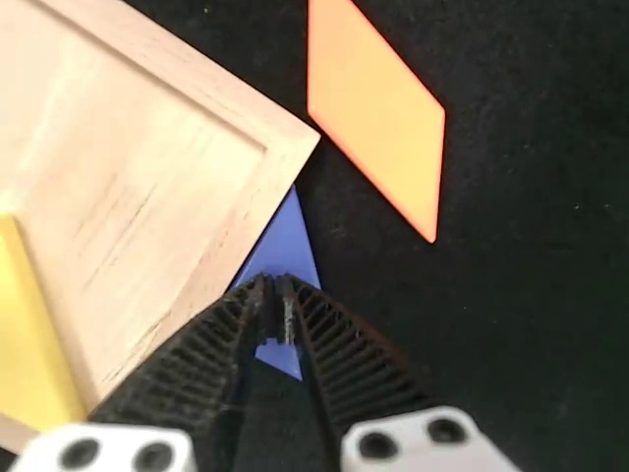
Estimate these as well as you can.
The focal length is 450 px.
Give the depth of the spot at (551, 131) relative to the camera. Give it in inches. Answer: 5.0 inches from the camera.
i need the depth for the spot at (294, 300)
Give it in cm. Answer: The depth is 11.9 centimetres.
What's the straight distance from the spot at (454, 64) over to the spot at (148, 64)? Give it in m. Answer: Close to 0.080 metres.
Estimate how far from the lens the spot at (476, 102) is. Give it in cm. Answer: Somewhere near 12.3 centimetres.
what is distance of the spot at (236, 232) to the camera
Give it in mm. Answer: About 128 millimetres.
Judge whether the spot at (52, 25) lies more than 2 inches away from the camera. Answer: yep
